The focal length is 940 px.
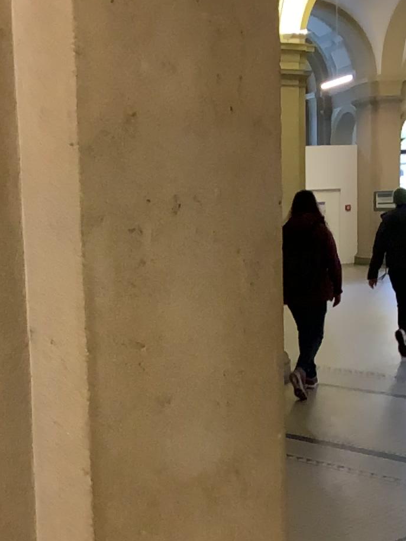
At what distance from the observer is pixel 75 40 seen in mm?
1610

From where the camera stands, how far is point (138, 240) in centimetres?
173

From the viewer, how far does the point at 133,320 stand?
1728mm

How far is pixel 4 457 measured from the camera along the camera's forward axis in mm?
1778

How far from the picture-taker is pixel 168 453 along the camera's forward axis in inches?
70.9

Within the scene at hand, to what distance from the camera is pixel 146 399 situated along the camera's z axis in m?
1.76

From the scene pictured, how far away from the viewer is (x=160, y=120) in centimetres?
175

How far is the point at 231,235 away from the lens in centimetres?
187

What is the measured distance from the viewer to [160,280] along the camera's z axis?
1.77 m
